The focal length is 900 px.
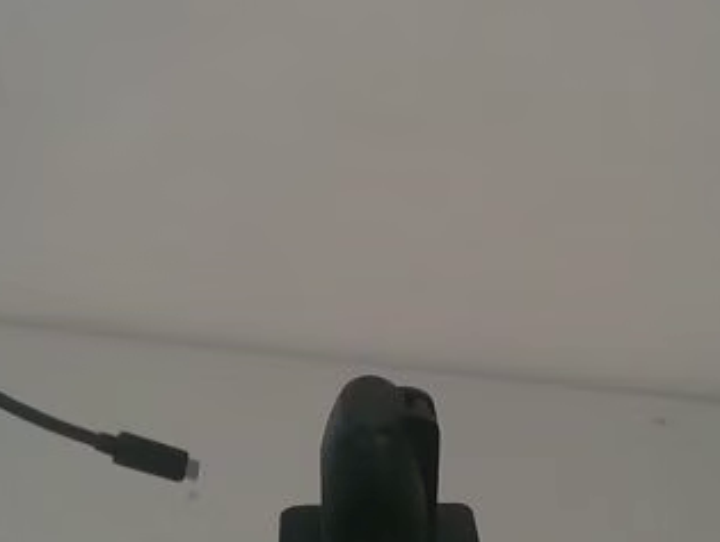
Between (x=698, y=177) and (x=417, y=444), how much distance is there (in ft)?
1.521

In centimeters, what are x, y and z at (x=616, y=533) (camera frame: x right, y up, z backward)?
(14.2, -14.6, -49.1)

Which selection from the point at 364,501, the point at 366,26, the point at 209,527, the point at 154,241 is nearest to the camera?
the point at 364,501

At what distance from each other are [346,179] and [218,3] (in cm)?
13.3

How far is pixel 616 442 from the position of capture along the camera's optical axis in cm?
56.8

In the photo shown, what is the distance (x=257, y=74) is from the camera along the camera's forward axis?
569mm

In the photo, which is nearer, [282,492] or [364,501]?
[364,501]

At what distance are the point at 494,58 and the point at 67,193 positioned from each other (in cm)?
30.1

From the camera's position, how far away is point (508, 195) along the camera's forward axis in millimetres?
583

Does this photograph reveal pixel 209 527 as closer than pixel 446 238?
Yes

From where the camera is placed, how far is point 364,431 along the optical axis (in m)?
0.151

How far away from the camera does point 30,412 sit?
54.2 cm

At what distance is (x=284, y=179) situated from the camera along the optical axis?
1.963 feet

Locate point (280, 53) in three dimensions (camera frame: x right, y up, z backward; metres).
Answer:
(-0.049, 0.132, -0.562)

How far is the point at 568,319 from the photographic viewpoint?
61.7cm

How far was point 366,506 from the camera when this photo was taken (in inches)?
5.90

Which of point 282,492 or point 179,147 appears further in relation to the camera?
point 179,147

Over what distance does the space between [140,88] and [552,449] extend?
0.347m

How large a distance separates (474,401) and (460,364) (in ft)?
0.154

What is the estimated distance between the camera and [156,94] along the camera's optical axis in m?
0.584

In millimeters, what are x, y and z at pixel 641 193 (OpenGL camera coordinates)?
(176, 48, -572)

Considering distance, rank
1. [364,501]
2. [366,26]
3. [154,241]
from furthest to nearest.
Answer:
[154,241] > [366,26] > [364,501]

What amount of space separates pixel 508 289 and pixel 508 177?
8.0 cm
